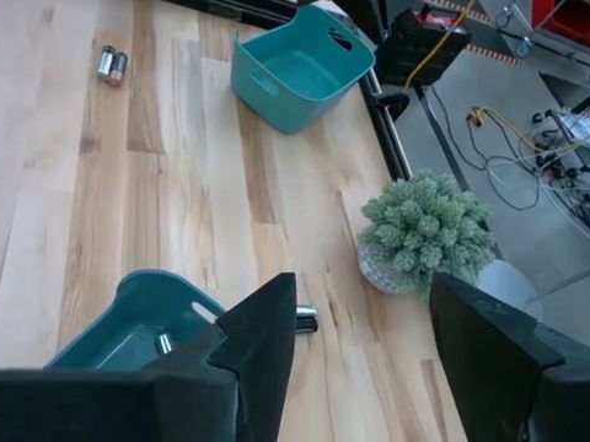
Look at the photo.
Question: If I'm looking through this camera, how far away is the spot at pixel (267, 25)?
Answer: 65.4 centimeters.

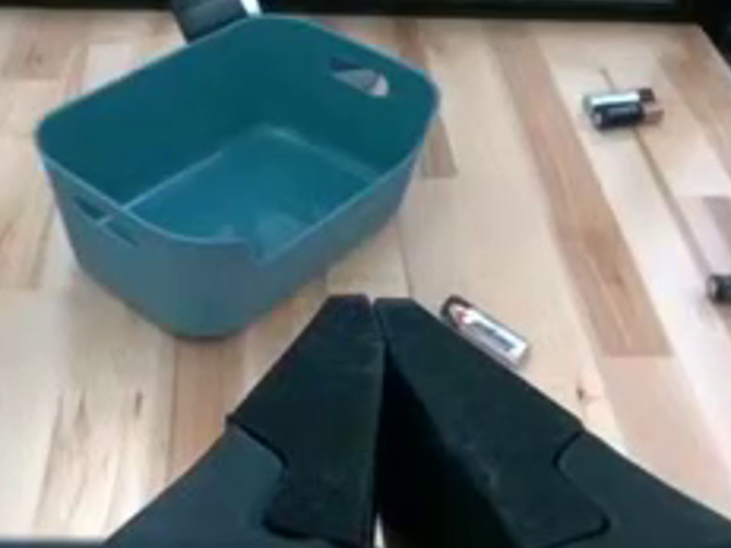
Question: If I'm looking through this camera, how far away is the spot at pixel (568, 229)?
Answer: 61.2 centimeters.

